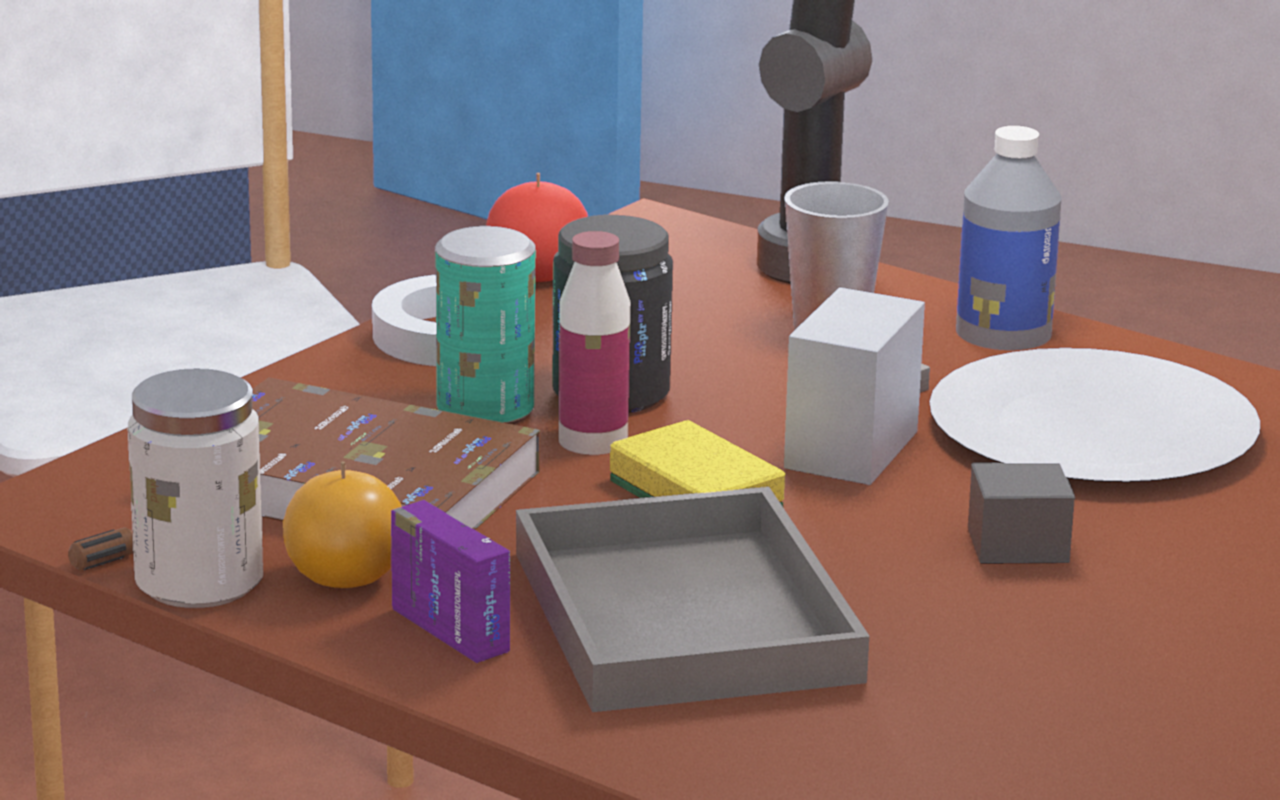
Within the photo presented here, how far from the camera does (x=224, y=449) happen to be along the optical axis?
73.29 inches

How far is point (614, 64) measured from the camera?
15.762ft

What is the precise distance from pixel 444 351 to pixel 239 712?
1.542 metres

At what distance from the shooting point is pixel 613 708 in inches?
70.71

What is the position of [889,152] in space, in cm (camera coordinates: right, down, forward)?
(39.4, -39.1, 506.9)

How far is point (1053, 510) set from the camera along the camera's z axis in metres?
1.961

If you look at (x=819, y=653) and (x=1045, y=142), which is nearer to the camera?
(x=819, y=653)

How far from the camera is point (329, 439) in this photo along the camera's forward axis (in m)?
2.053

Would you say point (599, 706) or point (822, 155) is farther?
point (822, 155)

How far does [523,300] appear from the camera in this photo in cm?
212.1

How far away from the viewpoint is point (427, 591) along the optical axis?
1867 millimetres

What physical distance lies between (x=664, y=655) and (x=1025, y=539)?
0.946 feet

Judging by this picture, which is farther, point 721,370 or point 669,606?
point 721,370

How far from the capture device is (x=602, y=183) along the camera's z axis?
4.892 metres

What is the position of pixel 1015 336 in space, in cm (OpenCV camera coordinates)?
(26.7, -4.5, 228.5)

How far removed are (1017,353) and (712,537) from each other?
0.355 metres

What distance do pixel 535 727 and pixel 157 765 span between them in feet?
5.851
